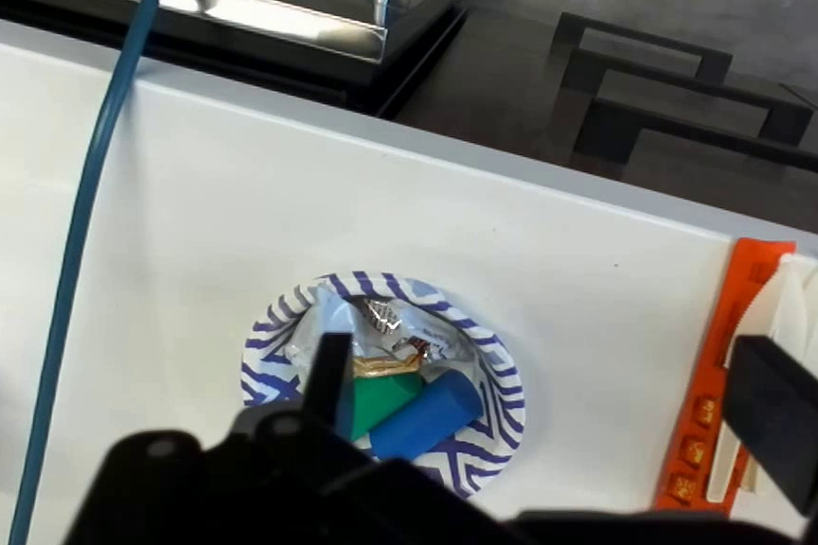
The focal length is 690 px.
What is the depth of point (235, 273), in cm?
37.9
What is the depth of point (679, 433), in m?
0.375
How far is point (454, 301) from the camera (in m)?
0.365
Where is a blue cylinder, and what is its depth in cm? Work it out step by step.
Pixel: (446, 406)
Edge pixels: (412, 401), (439, 441)
Apparent size = √((439 − 412)² + (441 − 401)²) = 48 px
Real size ≈ 2.6 cm
Distance = focal length × real size ÷ apparent size = 690 × 2.6 ÷ 48 = 37.4 cm
